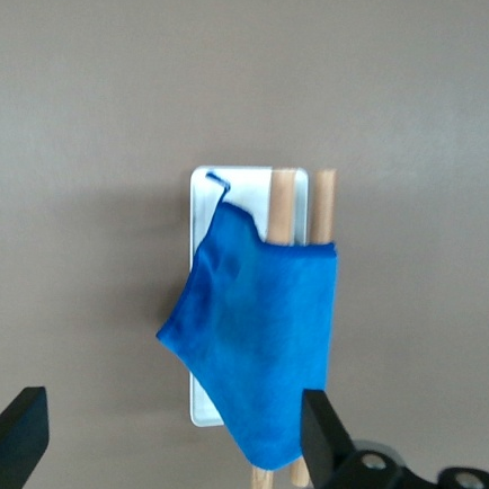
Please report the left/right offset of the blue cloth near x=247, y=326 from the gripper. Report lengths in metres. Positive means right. 0.040
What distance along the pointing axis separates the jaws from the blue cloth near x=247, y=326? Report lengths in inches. 4.9
